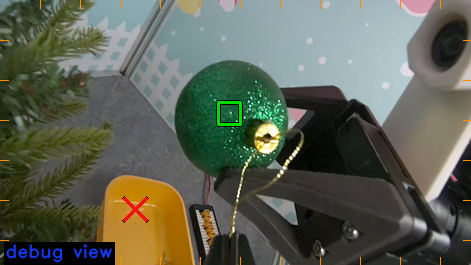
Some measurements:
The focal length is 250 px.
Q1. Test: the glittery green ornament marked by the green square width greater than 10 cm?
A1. Nope.

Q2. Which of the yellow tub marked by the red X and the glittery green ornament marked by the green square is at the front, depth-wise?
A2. The glittery green ornament.

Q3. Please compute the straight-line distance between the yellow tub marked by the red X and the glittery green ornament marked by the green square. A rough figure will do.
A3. 50 cm.

